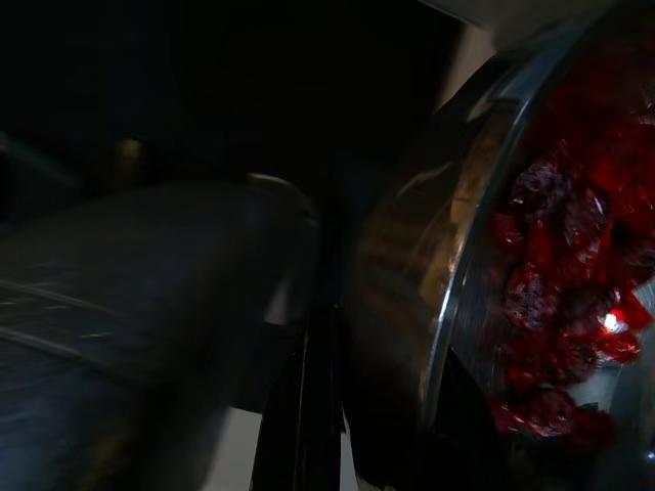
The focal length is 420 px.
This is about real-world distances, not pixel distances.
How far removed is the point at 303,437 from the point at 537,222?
0.365 feet

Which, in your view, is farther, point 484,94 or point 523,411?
point 523,411

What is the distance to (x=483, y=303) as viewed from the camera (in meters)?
0.143

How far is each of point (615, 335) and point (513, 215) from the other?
61mm

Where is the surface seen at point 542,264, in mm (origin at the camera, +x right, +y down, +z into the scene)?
(72, 8, 140)

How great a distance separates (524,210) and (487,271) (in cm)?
2.4

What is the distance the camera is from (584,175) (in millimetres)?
136

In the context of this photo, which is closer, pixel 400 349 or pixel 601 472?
pixel 400 349

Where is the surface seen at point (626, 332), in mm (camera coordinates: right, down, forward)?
(109, 34, 151)

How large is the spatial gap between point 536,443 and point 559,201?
0.092 metres

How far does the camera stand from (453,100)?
78 mm

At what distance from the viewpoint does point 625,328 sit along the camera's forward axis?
0.150 m

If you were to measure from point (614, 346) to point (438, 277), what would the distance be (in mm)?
133

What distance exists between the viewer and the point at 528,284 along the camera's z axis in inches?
5.56

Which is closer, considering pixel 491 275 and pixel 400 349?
pixel 400 349

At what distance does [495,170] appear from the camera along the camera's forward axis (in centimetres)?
6.0

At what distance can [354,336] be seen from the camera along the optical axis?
0.075 metres

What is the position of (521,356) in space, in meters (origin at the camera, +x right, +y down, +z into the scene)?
(0.071, 0.043, 0.151)

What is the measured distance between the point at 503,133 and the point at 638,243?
0.374 ft

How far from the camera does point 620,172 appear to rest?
13.5cm

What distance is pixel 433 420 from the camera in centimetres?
6.3
